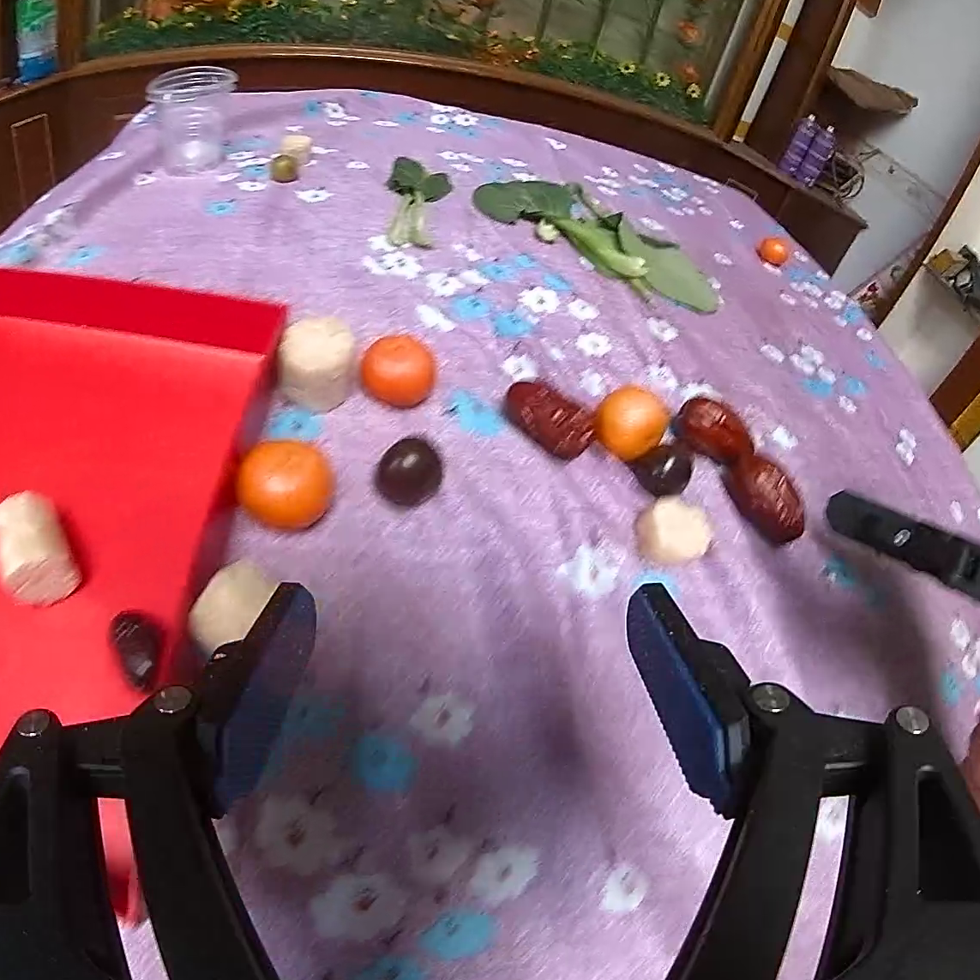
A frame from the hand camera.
Operator: Grasp planning: width of the wrinkled red date at <552, 419>? I need it in cm.
Robot: Something like 2.4 centimetres.
Operator: How long is the wrinkled red date at <552, 419>? I need it in cm.
Robot: I'd put the wrinkled red date at <552, 419> at 4.3 centimetres.
